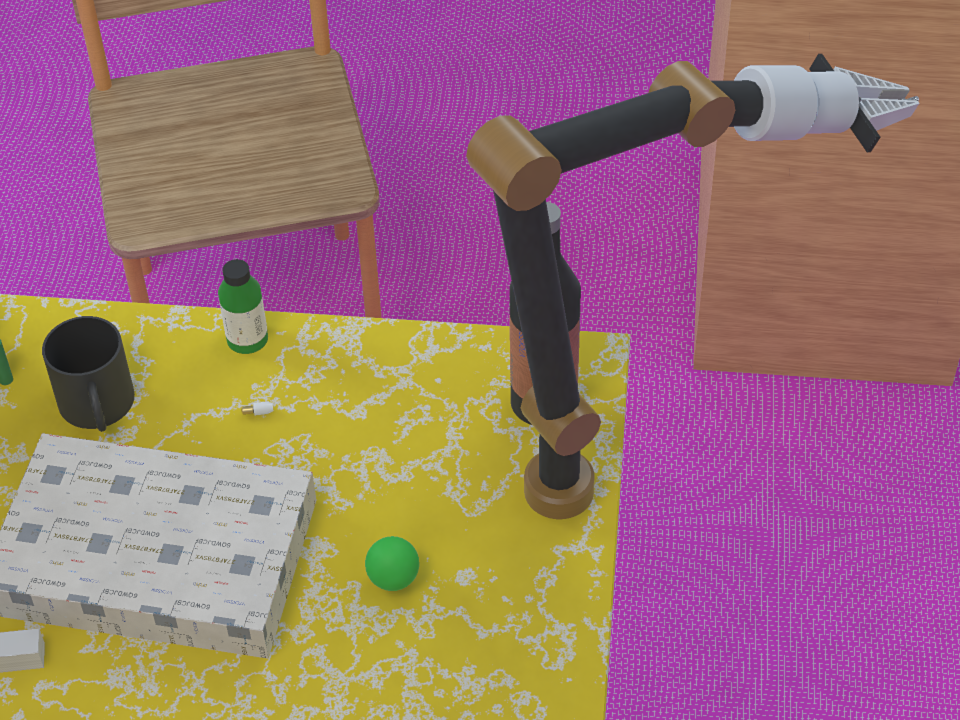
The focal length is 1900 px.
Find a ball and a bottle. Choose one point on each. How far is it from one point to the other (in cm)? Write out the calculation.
Ball: pixel (392, 563), depth: about 195.1 cm
Bottle: pixel (242, 308), depth: about 214.9 cm
Difference across the image: about 32.1 cm
Depth difference = 214.9 - 195.1 = 19.8 cm
Distance = sqrt(difference across the image^2 + depth difference^2) = sqrt(32.1^2 + 19.8^2) = 37.7 cm
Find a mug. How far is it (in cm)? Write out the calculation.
Location: (95, 388)
Edges: (51, 385), (127, 363)
Span in pixels = sqrt((127 - 51)^2 + (385 - 363)^2) = 79 px
True span: about 8.6 cm
Depth = focal length * true span / span in pixels = 1900 * 8.6 / 79 = 206.8 cm
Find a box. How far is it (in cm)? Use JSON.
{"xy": [154, 544], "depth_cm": 197.1}
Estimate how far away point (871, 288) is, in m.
3.20
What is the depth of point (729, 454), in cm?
328.8
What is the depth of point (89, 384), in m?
2.08
